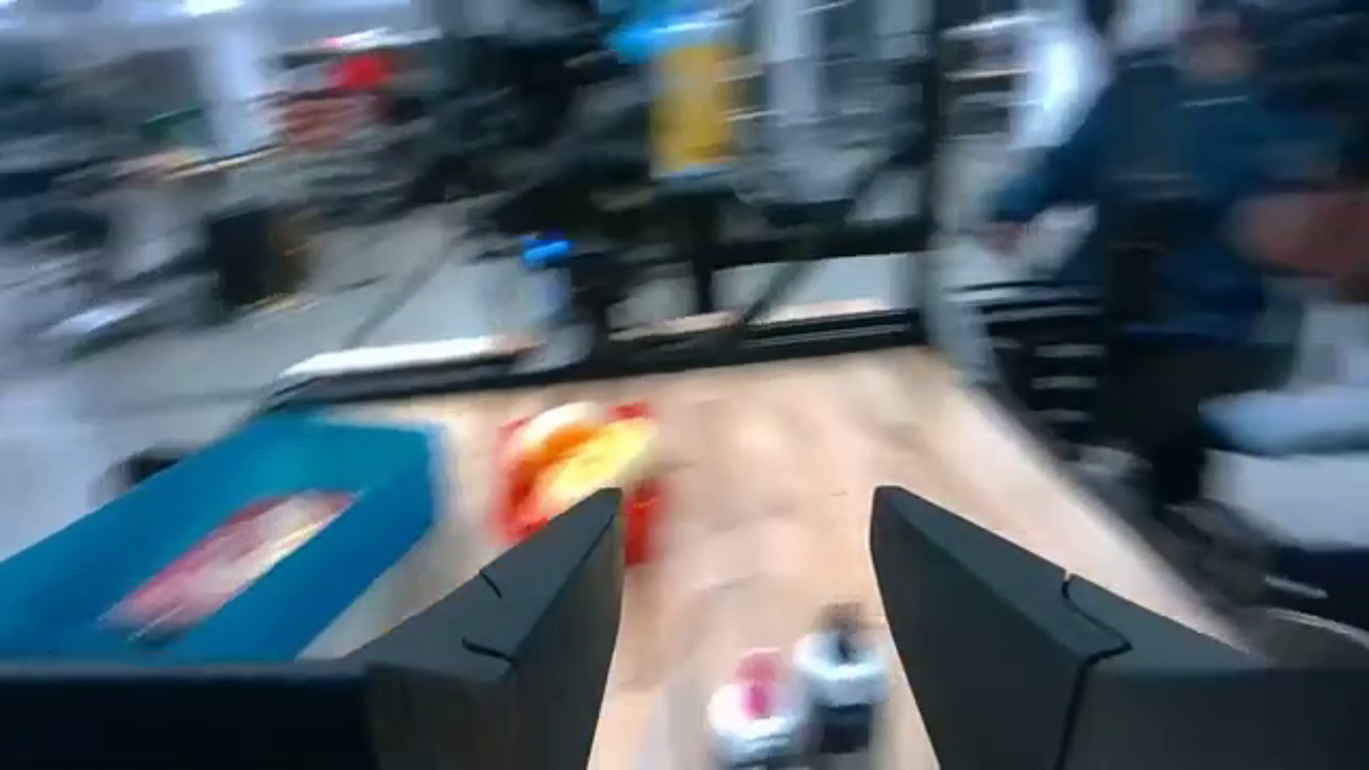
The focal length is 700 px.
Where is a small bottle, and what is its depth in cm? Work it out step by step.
Location: (839, 664)
Endpoints: (805, 693), (885, 681)
Size in pixels = √((885 − 805)² + (693 − 681)²) = 81 px
Physical size ≈ 3.1 cm
Distance from the camera = focal length × physical size / size in pixels = 700 × 3.1 / 81 = 26.8 cm
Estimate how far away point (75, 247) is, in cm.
367.6
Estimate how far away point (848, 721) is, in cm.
27.1
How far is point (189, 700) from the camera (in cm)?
3.5
